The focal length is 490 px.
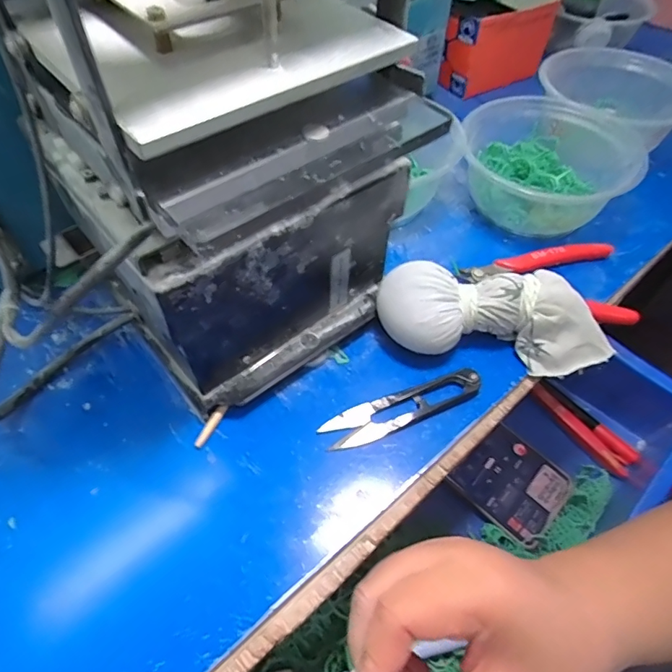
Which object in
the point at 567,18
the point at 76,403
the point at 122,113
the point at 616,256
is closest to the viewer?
the point at 122,113

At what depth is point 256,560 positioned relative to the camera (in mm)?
247

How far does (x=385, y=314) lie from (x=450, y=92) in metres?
0.359

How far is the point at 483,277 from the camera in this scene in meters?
0.359

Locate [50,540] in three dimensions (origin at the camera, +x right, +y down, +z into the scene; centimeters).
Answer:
(-14.9, 10.6, 25.3)

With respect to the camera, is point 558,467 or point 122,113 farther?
point 558,467

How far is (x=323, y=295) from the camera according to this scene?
30.7cm

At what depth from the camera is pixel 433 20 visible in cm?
44.0

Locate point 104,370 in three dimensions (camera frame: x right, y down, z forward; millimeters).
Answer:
(-151, 22, 316)

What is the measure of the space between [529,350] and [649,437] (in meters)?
0.207

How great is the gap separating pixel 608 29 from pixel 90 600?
70.9cm

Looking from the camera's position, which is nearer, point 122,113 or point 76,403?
point 122,113

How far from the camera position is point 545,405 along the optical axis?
45.1 centimetres

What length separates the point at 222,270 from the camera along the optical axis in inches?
8.78

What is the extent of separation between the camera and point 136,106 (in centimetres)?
17.2

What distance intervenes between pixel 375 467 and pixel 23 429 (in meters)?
0.210

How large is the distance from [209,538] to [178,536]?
0.016 m

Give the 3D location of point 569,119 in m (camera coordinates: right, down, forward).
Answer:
(0.198, -0.184, 0.412)

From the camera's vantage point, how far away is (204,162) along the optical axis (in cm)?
19.4

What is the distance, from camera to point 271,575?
0.800 ft

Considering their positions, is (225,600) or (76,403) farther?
(76,403)

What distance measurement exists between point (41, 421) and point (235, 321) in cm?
14.0

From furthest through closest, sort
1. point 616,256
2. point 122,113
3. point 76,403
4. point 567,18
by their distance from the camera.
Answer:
point 567,18 > point 616,256 > point 76,403 > point 122,113
